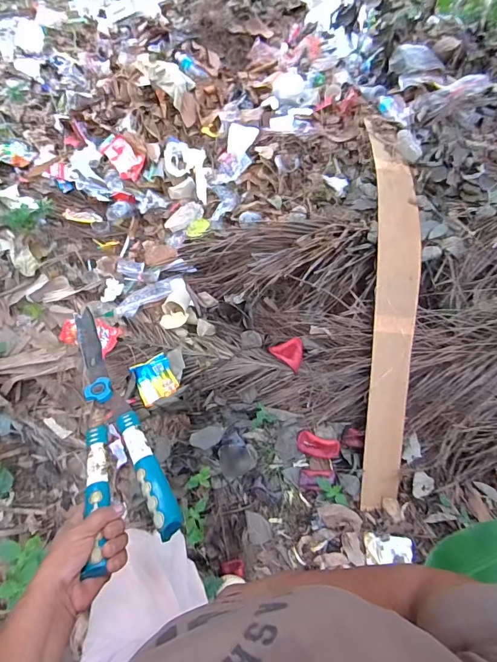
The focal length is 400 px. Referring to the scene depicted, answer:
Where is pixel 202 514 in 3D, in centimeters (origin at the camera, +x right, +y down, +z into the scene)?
(-13.9, 56.1, 121.8)

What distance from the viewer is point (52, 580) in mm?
403

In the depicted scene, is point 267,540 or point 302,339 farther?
point 302,339

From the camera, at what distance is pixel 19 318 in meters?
1.443

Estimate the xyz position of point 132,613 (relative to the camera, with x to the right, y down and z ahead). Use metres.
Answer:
(-0.160, 0.391, 0.553)

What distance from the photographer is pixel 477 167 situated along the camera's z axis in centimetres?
149.9

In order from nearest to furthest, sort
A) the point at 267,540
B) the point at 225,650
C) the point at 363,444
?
the point at 225,650
the point at 267,540
the point at 363,444

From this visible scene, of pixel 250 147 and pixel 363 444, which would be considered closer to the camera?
pixel 363 444

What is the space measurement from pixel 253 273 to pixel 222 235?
0.656 feet

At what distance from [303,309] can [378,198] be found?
47.6 cm

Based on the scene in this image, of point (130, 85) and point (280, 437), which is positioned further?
point (130, 85)

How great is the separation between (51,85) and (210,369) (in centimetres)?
162.9

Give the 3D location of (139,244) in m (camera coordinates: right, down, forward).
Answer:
(-0.440, -0.349, 1.620)

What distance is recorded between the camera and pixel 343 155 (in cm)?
164.6

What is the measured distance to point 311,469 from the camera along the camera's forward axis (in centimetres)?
131.3

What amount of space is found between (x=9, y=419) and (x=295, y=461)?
92.8cm

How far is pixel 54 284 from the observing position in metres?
1.518

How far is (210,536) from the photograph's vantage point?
121.8 centimetres

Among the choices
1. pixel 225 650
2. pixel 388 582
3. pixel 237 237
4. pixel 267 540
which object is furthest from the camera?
pixel 237 237

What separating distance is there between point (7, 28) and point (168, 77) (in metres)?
1.156

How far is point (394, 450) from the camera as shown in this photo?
4.321 ft

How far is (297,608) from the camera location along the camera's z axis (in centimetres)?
28.4

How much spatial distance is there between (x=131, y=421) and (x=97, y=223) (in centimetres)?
128.0
